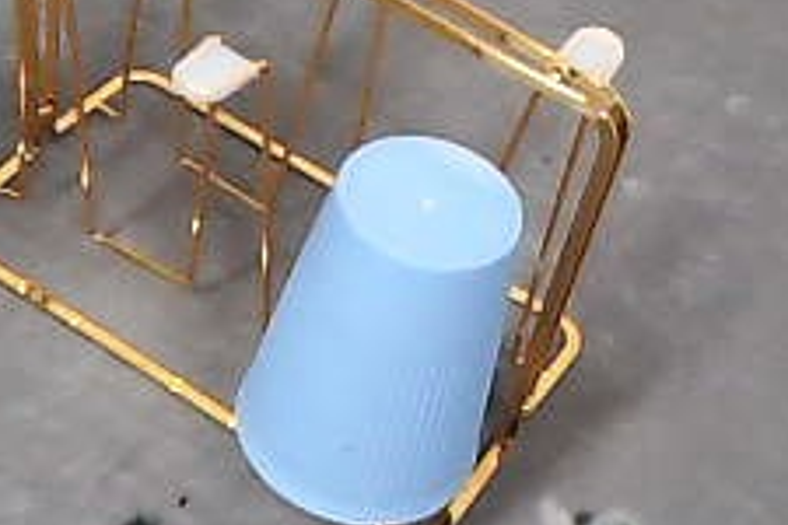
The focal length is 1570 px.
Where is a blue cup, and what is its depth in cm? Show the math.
Location: (365, 393)
Edges: (315, 515), (478, 159)
Apparent size = sqrt((478 - 315)^2 + (515 - 159)^2) = 392 px
Physical size ≈ 12.5 cm
Distance from the camera = focal length * physical size / apparent size = 1570 * 12.5 / 392 = 50.1 cm
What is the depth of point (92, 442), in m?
0.553
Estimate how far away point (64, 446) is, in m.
0.550
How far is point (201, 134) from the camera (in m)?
0.661
